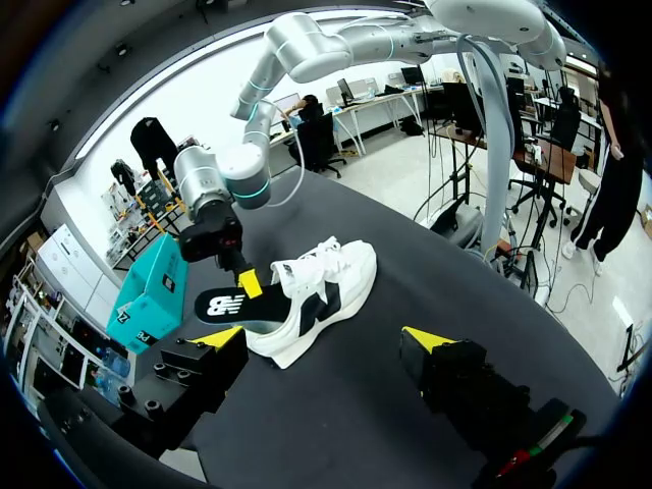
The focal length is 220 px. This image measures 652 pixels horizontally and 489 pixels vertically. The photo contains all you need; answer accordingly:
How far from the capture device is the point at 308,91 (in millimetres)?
2708

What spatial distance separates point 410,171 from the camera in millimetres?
2171

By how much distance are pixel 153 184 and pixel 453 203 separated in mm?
3212

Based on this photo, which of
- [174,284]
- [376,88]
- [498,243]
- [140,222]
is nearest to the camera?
[174,284]

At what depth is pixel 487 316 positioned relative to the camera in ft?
0.86

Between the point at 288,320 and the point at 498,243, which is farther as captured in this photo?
the point at 498,243

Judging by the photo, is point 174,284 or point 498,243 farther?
point 498,243

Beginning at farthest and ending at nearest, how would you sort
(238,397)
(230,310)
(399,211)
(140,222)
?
(140,222), (399,211), (238,397), (230,310)

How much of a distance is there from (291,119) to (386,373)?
99.82 inches

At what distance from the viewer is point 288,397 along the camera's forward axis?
0.951 feet

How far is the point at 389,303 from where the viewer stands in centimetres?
35.9

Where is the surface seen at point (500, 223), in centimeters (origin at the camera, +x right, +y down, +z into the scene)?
(70.0, -10.4, 63.8)

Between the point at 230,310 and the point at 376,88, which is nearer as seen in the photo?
the point at 230,310

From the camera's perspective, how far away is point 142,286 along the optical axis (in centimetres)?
71.0

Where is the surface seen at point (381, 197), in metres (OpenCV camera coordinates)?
(0.556, -0.511, 1.997)

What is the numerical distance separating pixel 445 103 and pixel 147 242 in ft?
19.53

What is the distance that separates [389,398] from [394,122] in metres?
4.55

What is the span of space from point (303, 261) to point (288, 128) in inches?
115.83

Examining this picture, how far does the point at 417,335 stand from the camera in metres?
0.09

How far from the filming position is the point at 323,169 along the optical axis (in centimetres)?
296.5

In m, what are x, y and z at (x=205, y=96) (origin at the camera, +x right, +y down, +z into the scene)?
(-1.691, -2.184, 2.126)

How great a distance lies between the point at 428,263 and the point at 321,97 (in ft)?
11.50

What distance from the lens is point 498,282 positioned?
290 millimetres
